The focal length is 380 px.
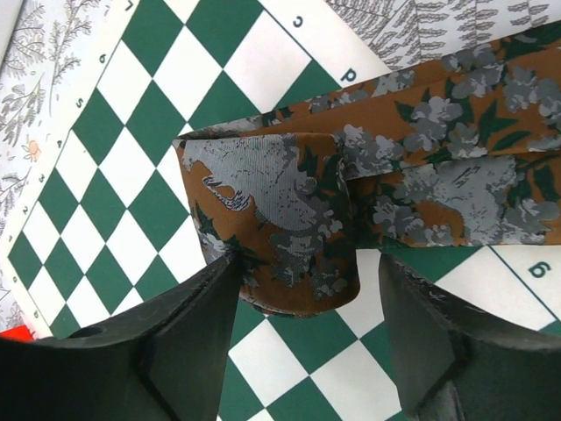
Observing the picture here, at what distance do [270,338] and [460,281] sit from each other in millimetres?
104

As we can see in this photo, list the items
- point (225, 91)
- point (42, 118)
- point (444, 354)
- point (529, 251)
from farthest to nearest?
1. point (42, 118)
2. point (225, 91)
3. point (529, 251)
4. point (444, 354)

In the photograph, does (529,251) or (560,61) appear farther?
(529,251)

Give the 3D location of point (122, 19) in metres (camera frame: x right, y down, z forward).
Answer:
(-0.095, -0.115, 0.236)

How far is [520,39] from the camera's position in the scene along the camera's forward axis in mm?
125

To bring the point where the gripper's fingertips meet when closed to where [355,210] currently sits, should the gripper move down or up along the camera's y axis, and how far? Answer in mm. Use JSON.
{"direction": "up", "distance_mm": 20}

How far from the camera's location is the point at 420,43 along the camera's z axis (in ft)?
0.489

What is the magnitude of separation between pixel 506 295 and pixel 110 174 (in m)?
0.238

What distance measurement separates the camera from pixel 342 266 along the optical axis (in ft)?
0.445

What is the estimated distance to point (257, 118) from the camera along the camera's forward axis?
18.3 centimetres

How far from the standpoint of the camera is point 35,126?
0.300 metres

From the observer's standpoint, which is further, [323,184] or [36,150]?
[36,150]

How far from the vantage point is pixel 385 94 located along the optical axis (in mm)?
152

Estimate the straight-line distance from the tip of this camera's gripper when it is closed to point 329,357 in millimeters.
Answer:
66

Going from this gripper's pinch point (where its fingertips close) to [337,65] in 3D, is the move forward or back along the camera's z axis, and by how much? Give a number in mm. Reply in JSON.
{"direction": "forward", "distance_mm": 19}

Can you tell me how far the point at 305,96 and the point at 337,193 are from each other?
6.6 centimetres

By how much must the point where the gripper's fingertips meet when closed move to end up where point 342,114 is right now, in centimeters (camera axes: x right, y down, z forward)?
(1.5, -6.2, 1.2)

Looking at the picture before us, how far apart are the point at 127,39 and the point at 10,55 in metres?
0.134

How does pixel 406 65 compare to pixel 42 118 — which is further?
pixel 42 118

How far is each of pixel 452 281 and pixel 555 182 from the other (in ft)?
0.180

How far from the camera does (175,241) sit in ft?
0.763

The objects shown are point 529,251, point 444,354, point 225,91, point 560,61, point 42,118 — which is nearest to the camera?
point 444,354

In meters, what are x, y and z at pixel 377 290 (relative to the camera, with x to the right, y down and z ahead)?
(0.045, 0.037, 0.169)

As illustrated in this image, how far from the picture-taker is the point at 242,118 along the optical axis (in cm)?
19.7

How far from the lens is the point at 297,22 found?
17.6cm

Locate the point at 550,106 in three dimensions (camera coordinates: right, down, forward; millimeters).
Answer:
(86, -33, 112)

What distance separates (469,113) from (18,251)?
35.4 cm
